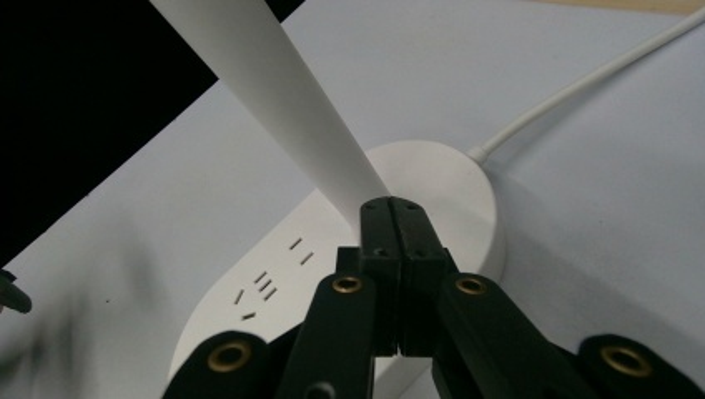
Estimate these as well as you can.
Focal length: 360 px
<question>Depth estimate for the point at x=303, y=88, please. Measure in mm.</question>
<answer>Around 104 millimeters.</answer>
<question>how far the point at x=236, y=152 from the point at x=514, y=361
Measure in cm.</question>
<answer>~30 centimeters</answer>
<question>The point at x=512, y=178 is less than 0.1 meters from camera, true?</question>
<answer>Nope</answer>
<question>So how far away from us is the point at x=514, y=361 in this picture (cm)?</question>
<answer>Looks like 5 centimeters.</answer>
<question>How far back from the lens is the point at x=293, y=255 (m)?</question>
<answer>Around 0.18 meters.</answer>
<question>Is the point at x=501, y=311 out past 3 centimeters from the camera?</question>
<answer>Yep</answer>
